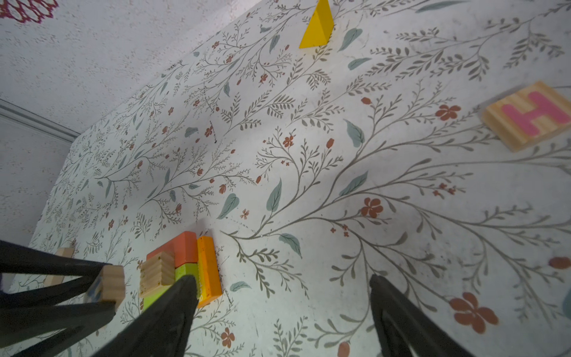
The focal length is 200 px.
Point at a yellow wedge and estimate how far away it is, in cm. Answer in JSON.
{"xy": [318, 26], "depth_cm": 22.7}
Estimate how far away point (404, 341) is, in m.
0.069
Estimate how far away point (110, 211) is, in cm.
35.9
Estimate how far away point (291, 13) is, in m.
0.300
